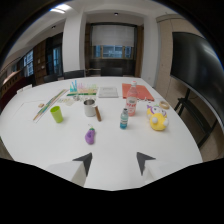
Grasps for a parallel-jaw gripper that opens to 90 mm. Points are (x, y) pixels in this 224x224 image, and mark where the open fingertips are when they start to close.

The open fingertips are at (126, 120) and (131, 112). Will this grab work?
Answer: No

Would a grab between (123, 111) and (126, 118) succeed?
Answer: Yes

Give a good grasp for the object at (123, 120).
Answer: [[119, 112], [129, 117]]

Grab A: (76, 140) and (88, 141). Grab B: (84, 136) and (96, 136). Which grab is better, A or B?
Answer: B

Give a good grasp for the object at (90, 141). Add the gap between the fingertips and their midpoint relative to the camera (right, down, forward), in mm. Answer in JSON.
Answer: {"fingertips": [[81, 137], [98, 137]], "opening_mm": 87, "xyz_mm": [-107, 120, 405]}

